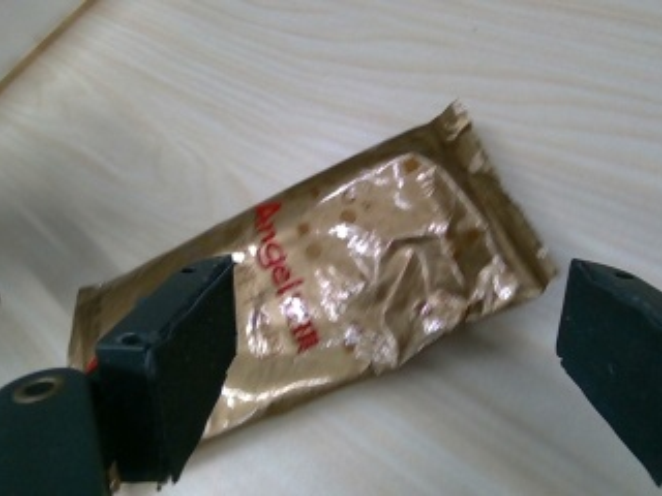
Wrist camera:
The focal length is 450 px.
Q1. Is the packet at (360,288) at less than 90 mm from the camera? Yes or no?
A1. No.

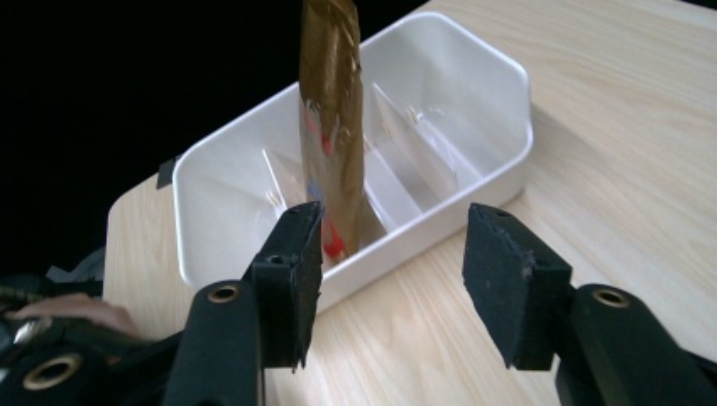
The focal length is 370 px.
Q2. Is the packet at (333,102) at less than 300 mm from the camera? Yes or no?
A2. Yes.

